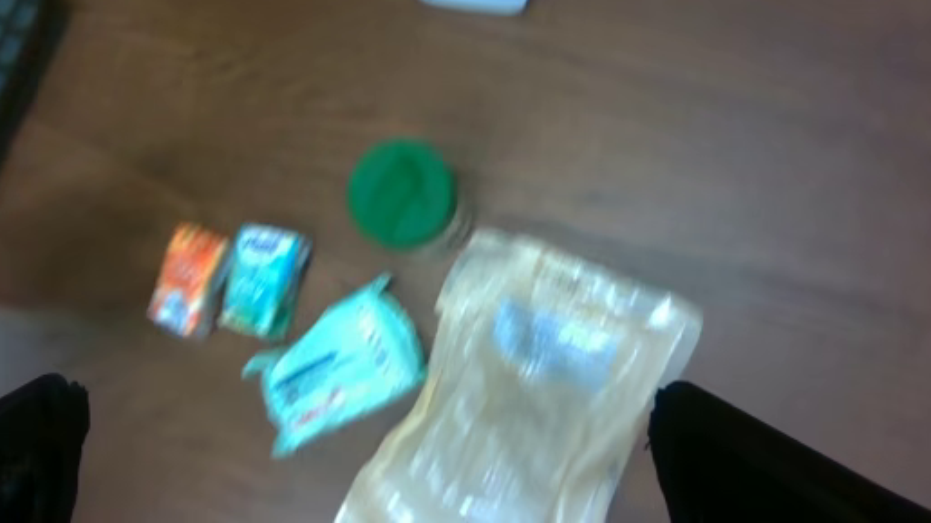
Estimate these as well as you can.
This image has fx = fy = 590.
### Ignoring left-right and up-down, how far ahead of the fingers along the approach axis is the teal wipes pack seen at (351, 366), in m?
0.244m

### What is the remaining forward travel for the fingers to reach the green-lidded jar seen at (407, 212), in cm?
23.9cm

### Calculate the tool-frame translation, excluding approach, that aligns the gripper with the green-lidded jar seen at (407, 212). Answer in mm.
15mm right; 82mm down

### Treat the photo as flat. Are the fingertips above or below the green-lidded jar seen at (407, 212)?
below

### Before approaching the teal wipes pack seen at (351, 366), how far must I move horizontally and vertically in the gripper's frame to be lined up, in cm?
2.1cm left; 20.2cm down

